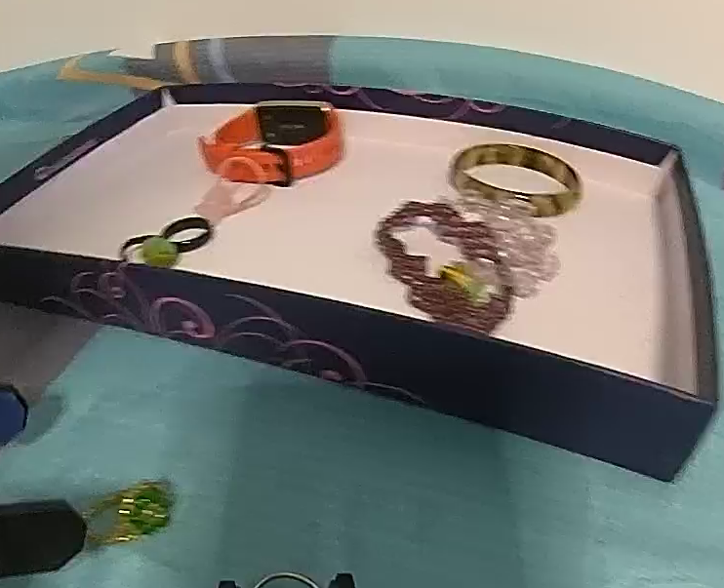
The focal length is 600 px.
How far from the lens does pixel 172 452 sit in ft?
0.51

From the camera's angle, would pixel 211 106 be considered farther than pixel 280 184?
Yes

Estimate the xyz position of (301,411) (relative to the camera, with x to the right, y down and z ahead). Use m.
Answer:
(-0.017, 0.034, 0.167)

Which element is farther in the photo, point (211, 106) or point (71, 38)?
point (71, 38)

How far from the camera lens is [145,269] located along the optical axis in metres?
0.18

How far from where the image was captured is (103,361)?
0.19 meters

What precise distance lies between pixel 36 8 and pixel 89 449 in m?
0.47

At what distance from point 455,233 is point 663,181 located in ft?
0.43

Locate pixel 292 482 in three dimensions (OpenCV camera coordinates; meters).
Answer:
(-0.018, 0.048, 0.148)

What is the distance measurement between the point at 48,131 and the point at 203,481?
40.4cm

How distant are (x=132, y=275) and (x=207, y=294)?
29mm

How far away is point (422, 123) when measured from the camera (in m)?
0.31

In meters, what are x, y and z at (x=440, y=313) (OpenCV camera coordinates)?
(0.026, 0.006, 0.196)

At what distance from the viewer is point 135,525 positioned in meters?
0.13

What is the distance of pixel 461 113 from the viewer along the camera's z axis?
0.990 ft

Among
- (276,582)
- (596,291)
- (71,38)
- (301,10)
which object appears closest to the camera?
(276,582)

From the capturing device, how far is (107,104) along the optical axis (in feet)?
1.48

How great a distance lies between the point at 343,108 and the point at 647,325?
199 millimetres

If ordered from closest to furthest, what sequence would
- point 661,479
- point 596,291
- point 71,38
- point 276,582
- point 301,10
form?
point 276,582, point 661,479, point 596,291, point 301,10, point 71,38

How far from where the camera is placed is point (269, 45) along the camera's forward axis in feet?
1.28

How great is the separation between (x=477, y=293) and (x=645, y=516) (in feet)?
0.28

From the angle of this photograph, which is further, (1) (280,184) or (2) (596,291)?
(1) (280,184)

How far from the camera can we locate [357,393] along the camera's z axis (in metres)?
0.17
